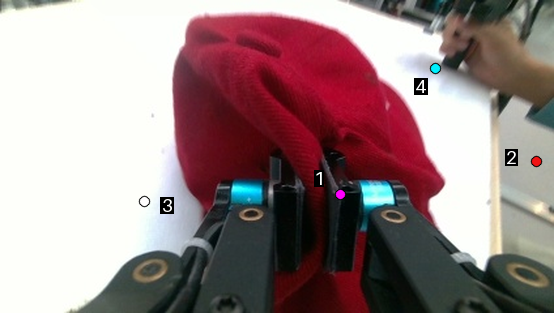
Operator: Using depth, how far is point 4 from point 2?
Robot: 144 cm
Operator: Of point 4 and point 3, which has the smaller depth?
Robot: point 3
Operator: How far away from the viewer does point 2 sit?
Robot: 139 cm
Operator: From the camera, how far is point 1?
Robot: 8 cm
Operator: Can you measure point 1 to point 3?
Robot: 14 cm
